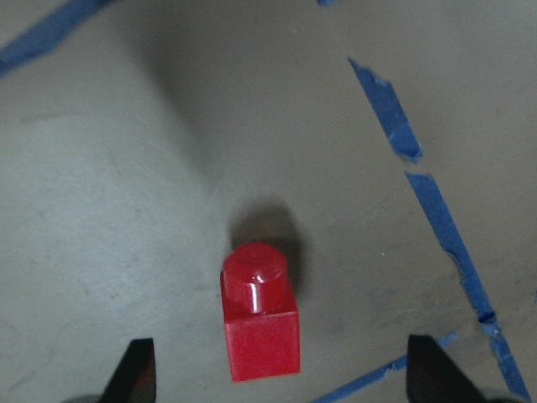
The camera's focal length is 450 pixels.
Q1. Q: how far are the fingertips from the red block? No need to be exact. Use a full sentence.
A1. The red block lies roughly 1 inch from the fingertips.

